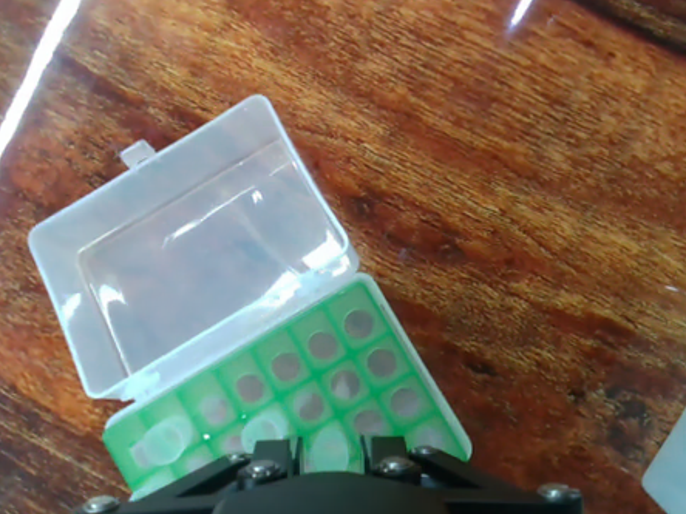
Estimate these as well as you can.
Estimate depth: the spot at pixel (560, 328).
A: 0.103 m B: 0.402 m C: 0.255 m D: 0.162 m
B
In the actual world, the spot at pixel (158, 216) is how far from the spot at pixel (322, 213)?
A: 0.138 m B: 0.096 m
B
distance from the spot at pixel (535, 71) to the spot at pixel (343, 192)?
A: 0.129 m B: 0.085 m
A
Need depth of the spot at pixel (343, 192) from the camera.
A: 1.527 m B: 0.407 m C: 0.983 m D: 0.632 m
B
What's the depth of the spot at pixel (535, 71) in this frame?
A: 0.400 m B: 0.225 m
A
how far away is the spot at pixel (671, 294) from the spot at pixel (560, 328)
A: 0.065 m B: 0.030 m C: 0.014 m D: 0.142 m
A
